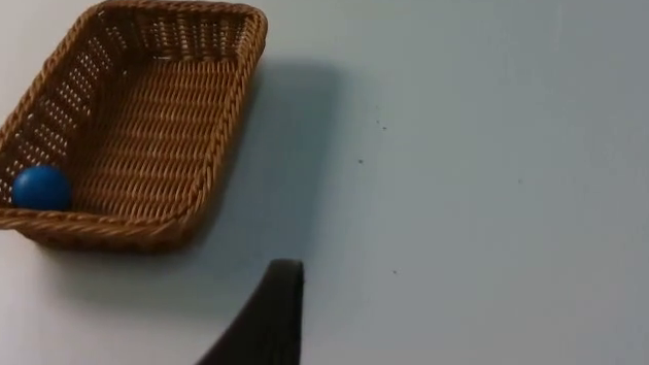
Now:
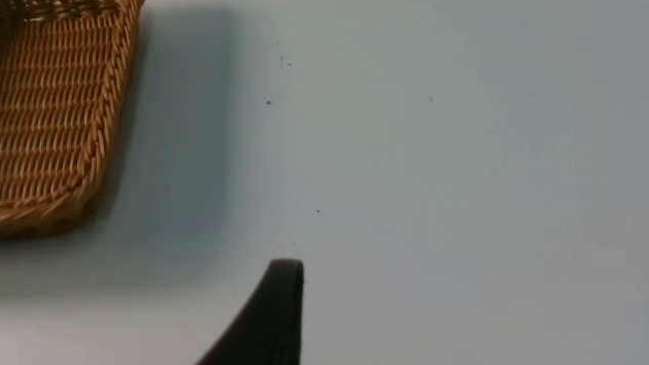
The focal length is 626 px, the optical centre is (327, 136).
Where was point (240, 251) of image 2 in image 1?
[316, 298]
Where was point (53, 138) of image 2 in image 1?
[164, 166]
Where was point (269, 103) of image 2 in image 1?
[361, 162]
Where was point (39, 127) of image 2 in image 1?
[154, 154]
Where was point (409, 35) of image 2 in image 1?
[502, 116]
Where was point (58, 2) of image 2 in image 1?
[185, 46]
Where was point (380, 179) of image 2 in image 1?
[458, 252]
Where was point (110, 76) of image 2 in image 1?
[224, 119]
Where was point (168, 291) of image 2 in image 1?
hidden
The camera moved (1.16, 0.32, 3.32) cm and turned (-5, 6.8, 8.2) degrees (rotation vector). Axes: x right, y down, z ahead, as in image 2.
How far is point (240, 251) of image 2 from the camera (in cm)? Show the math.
In image 1: (316, 298)
Lens distortion: small
Without the rotation = (316, 298) rotated by (5, -6.8, -8.2) degrees = (261, 247)
Parallax in x = 261 - 240 = 21 px
Pixels from centre = 261 - 327 = -66 px
Depth = (focal length * move right - pixels from centre * move ahead) / parallax = (626 * 1.16 - (-66) * 3.32) / 21 = (726.16 - (-219.12)) / 21 = 945.28 / 21 = 45.0 cm
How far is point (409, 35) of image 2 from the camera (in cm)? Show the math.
In image 1: (502, 116)
Lens distortion: small
Without the rotation = (502, 116) rotated by (5, -6.8, -8.2) degrees = (417, 43)
Parallax in x = 417 - 409 = 8 px, too small to triangulate
Depth ~ 58.6 cm
